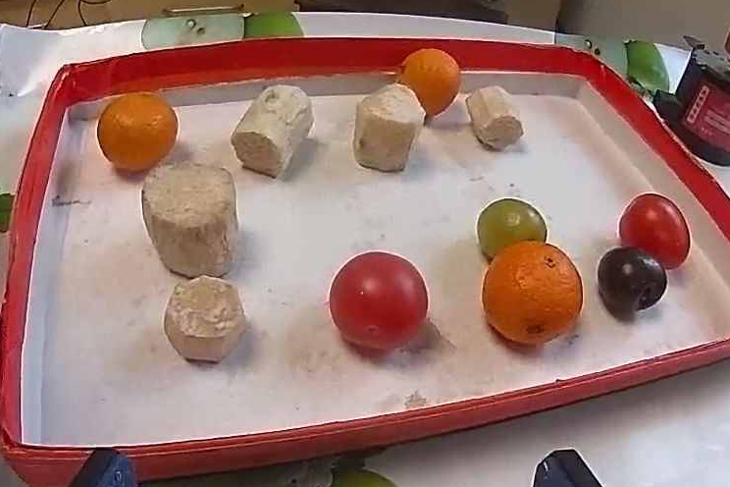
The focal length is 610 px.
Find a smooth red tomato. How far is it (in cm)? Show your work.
Location: (378, 302)
Endpoints: (378, 251), (378, 350)
Size in pixels = 350 − 251 = 99 px
Actual size ≈ 3.1 cm
Depth = focal length × actual size ÷ size in pixels = 610 × 3.1 ÷ 99 = 19.1 cm
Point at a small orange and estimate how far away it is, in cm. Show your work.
Location: (531, 294)
Endpoints: (532, 241), (532, 344)
Size in pixels = 344 − 241 = 103 px
Actual size ≈ 3.5 cm
Depth = focal length × actual size ÷ size in pixels = 610 × 3.5 ÷ 103 = 20.7 cm
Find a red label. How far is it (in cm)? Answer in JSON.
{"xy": [721, 121], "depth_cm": 30.2}
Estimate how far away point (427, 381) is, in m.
0.20
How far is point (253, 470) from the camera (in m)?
0.17
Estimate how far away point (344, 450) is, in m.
0.17
